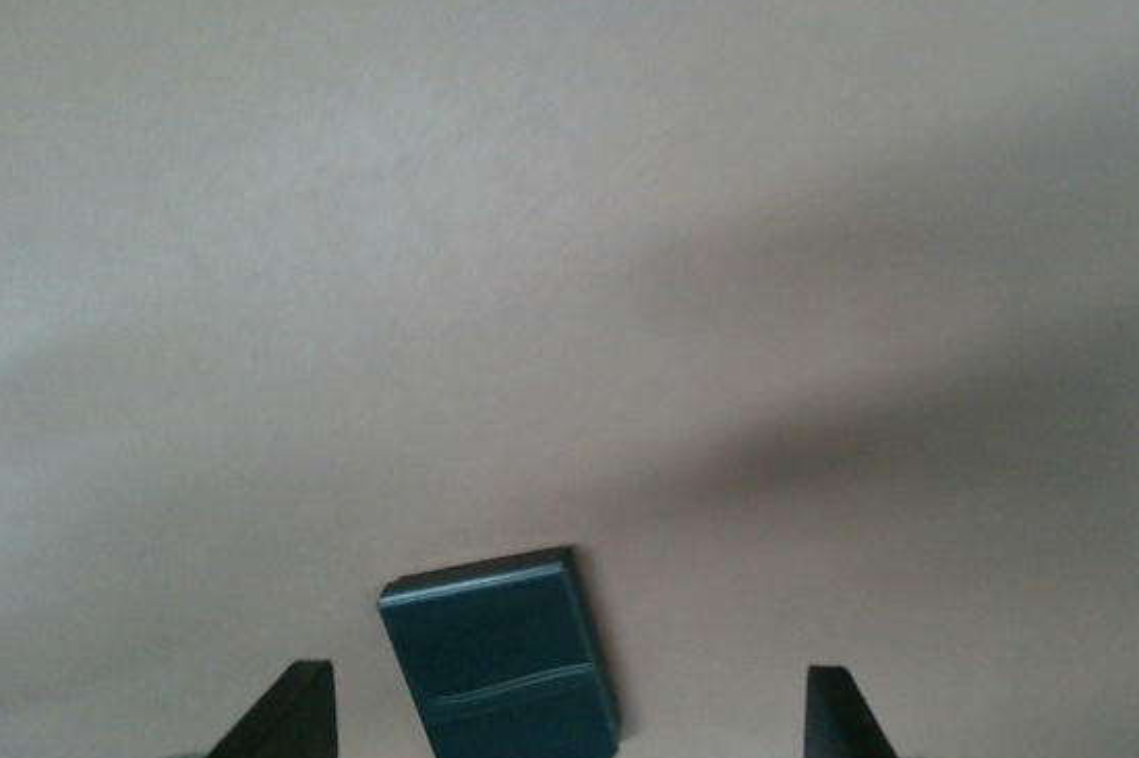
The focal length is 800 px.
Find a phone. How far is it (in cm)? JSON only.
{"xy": [502, 665], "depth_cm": 29.0}
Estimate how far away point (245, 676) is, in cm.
32.1
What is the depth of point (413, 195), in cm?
26.5
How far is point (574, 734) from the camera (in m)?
0.294
